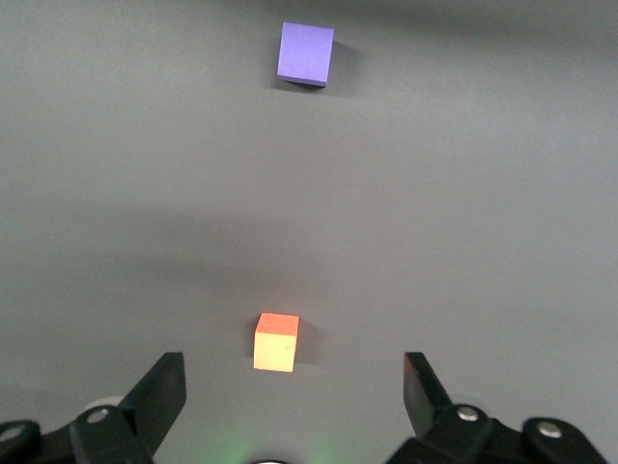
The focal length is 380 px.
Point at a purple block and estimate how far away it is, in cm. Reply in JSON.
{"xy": [305, 50], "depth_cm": 44.9}
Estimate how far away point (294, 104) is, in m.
0.520
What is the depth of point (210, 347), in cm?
62.6
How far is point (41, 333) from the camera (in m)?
0.631
